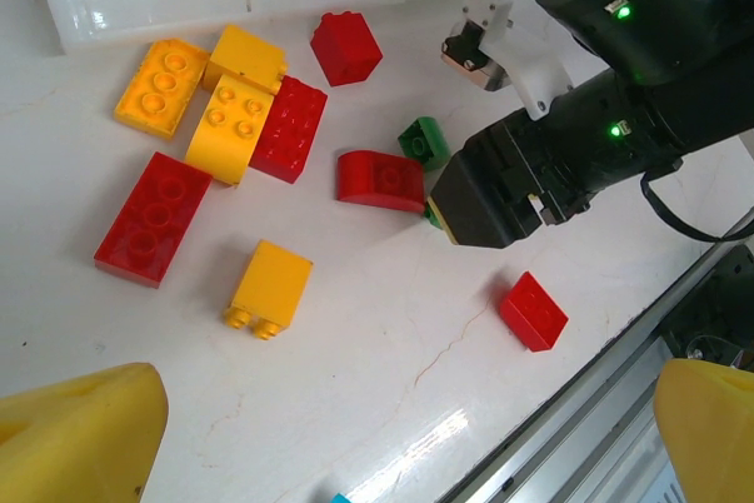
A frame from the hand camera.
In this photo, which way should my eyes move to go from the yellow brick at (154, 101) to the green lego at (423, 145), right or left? right
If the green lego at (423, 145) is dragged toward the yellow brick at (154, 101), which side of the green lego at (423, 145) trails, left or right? right
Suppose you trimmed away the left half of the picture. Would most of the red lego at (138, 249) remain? no
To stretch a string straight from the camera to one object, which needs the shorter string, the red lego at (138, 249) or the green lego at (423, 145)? the red lego
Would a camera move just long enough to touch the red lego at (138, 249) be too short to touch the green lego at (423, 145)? yes
